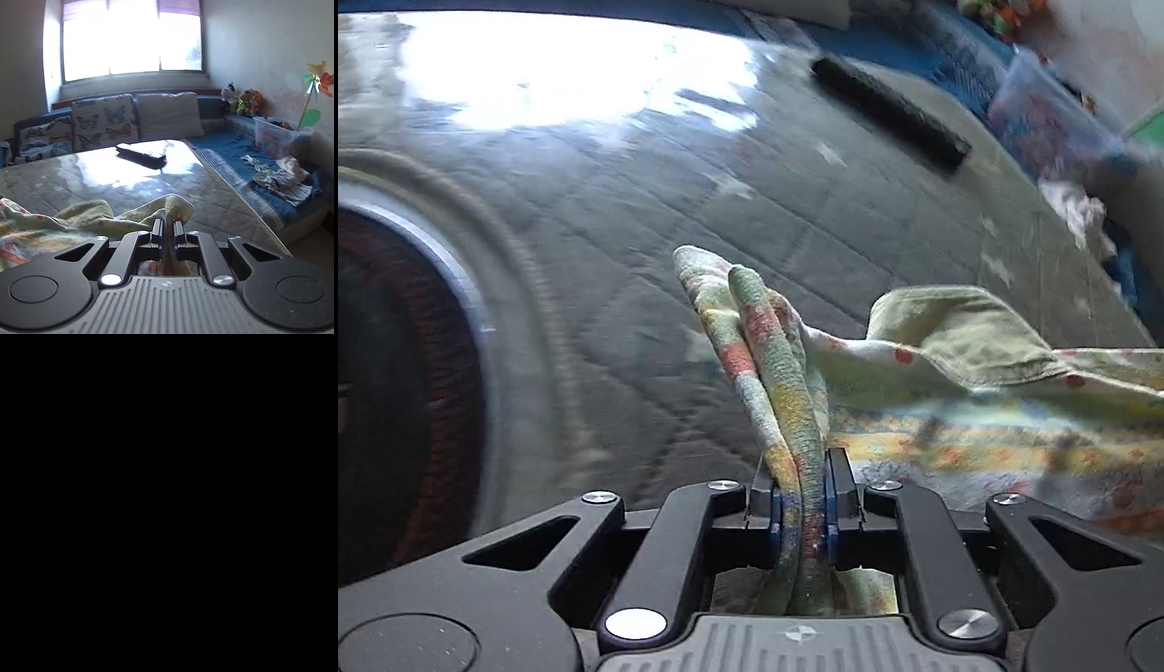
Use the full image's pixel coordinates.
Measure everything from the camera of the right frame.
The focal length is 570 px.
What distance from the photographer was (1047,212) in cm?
48.1

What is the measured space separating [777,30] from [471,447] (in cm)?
156.5

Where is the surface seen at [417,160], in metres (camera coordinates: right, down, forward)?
(-0.180, -0.091, 0.256)

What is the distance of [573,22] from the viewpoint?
400 millimetres

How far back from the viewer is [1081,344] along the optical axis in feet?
1.186

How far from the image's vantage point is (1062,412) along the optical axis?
0.241 metres

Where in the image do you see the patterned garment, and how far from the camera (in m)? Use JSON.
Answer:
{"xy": [991, 414], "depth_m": 0.230}

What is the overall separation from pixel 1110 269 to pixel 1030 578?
1.353 m

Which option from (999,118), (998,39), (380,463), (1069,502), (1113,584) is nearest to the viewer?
(1113,584)

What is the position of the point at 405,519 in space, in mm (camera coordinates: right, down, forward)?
(-118, 62, 160)

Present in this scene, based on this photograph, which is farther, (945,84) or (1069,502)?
(945,84)

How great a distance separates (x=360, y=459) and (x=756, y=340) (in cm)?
14.8

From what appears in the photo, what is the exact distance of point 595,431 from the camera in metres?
0.204

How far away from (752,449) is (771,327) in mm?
74

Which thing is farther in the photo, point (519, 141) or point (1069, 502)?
point (519, 141)

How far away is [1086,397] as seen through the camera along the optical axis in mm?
239

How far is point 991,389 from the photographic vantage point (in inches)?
9.47

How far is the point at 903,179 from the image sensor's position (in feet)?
1.340
